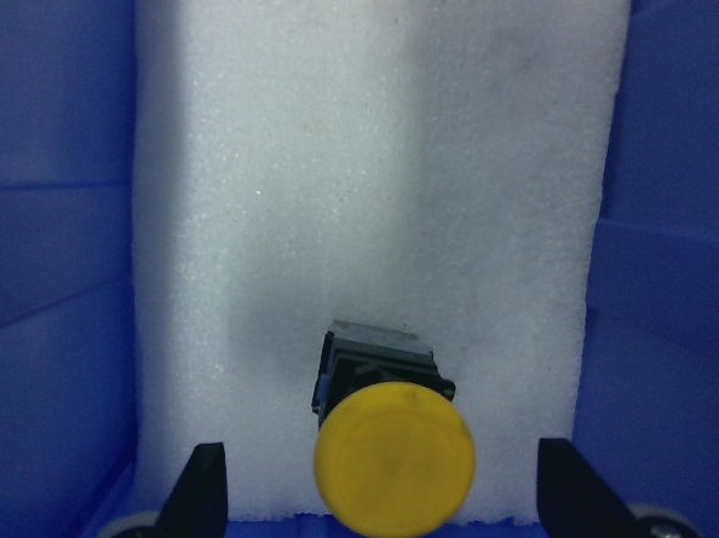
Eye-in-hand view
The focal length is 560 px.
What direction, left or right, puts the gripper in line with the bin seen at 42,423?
Hmm, left.

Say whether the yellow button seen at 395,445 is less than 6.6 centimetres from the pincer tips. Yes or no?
Yes

